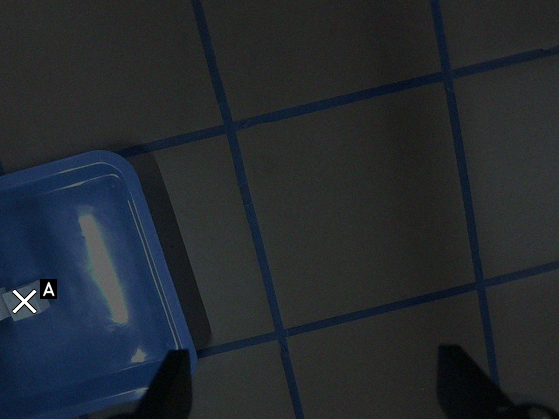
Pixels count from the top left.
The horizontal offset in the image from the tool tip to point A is 282 mm left.
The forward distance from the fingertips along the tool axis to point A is 257 mm.
